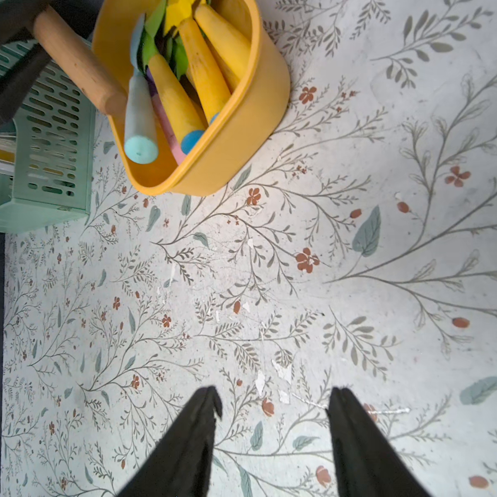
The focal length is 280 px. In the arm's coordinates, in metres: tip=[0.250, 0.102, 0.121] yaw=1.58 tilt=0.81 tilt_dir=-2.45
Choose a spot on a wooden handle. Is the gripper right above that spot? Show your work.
Wooden handle: pixel (54, 33)
Where the gripper would land: (369, 343)
Error right in the image ≈ -0.179 m
Error up in the image ≈ 0.203 m
Image right, in the arm's axes = (cos(yaw), sin(yaw)) = (cos(1.58), sin(1.58)) = (-0.009, 1.000)
Image up, in the arm's axes = (-sin(yaw), cos(yaw)) = (-1.000, -0.009)
Move = error right · image right + error up · image up = -0.179 · (-0.009, 1.000) + 0.203 · (-1.000, -0.009) = (-0.201, -0.181) m
Goal = tip + move = (0.250, 0.102) + (-0.201, -0.181) = (0.049, -0.079) m
Distance to move = √((-0.201)² + (-0.181)²) = 0.270 m
Lined up (within 0.02 m)? 0.270 ≥ 0.02, so no
